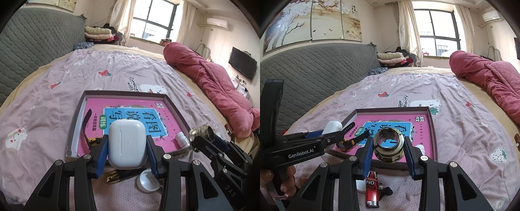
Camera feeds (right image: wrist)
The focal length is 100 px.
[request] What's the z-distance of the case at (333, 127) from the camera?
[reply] 16 centimetres
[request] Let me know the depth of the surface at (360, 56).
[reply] 125 centimetres
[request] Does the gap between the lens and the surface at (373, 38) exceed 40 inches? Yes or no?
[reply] yes
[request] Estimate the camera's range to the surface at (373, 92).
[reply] 65 centimetres
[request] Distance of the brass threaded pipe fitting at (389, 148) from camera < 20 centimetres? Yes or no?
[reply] yes
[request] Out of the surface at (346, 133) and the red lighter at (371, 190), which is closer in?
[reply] the red lighter at (371, 190)
